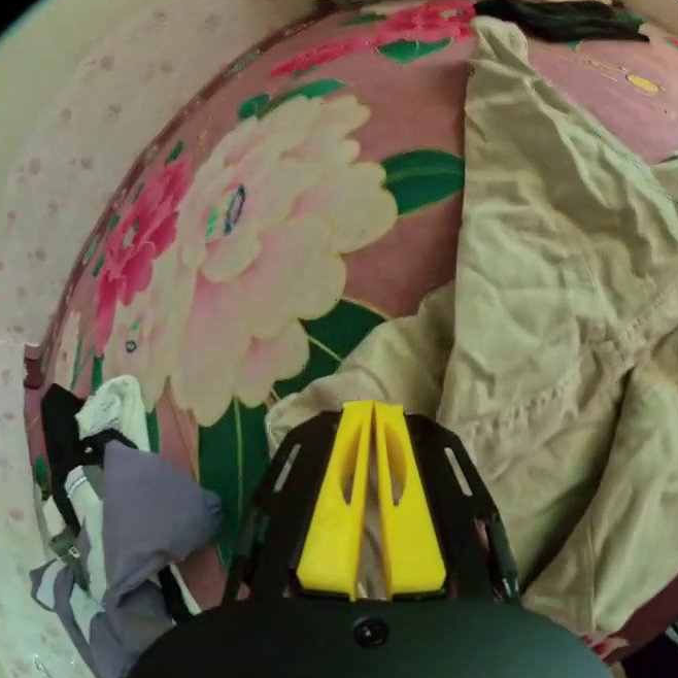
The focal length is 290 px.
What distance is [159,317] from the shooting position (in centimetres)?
48.7

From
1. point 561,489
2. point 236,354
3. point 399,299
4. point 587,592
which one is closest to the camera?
point 587,592

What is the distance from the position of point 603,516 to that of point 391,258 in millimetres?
264

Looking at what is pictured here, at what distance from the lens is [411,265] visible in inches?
10.17

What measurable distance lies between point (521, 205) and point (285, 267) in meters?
0.254

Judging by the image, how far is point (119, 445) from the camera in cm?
29.1

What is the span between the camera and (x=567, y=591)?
8.5 centimetres

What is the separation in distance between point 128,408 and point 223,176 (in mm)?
466

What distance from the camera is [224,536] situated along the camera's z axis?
0.276 meters

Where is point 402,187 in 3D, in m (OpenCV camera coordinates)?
(0.063, -0.168, 0.297)

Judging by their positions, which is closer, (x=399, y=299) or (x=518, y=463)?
(x=518, y=463)

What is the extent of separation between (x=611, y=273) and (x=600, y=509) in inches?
7.07

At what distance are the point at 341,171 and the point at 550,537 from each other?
435 millimetres

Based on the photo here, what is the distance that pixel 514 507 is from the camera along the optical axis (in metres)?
0.142

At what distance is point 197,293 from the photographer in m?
0.435

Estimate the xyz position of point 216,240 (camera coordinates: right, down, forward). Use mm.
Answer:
(-198, -166, 453)

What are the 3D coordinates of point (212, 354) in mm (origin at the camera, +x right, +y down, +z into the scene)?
(-165, 15, 367)

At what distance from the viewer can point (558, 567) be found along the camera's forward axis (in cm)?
10.1

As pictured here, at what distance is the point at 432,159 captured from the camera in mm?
293

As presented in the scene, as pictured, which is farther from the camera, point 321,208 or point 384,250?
point 321,208

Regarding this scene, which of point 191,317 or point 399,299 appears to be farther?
point 191,317

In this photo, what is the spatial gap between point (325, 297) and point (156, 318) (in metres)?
0.381

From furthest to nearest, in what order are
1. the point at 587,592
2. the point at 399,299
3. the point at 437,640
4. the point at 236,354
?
the point at 236,354, the point at 399,299, the point at 587,592, the point at 437,640
